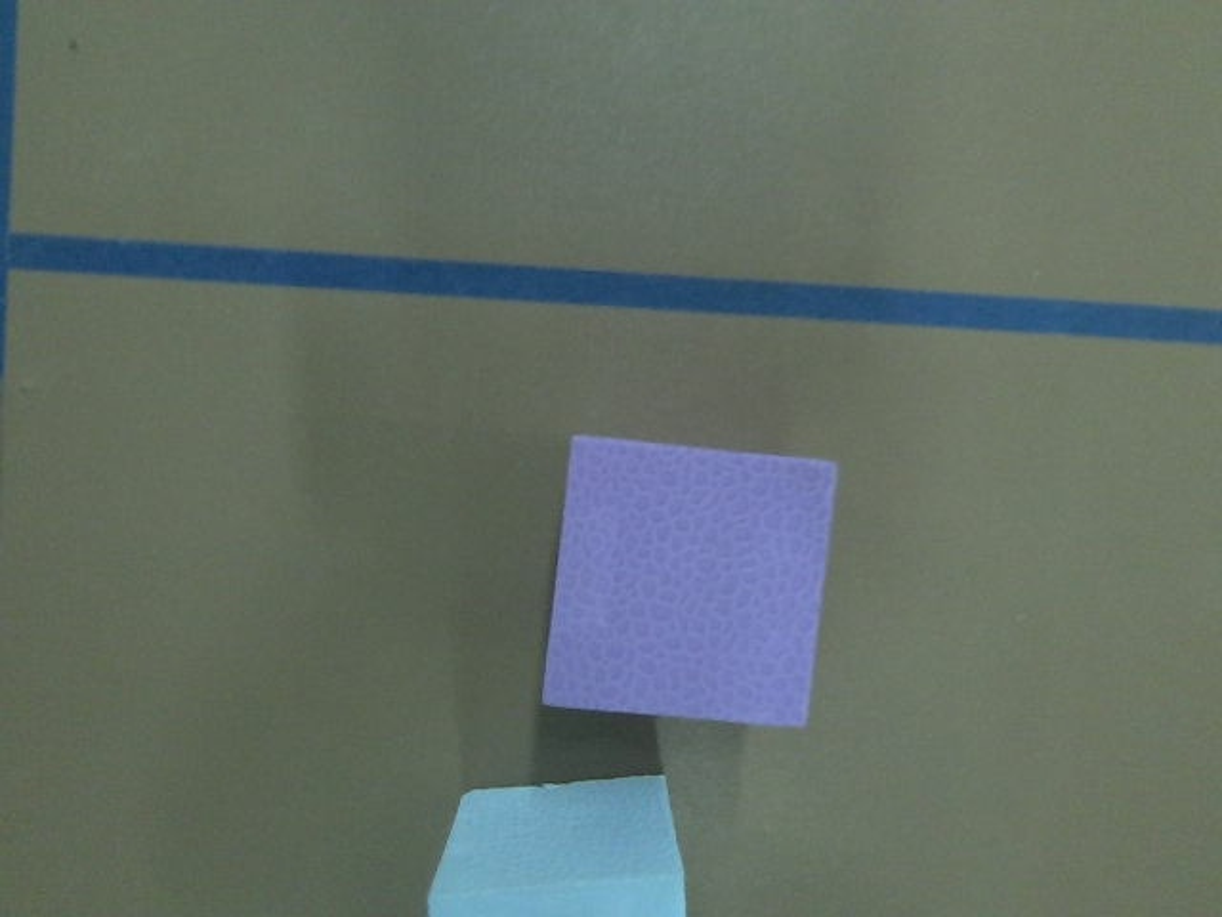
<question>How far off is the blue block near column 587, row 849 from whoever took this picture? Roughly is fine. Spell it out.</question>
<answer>twenty-two centimetres</answer>
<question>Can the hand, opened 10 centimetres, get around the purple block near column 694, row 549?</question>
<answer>yes</answer>
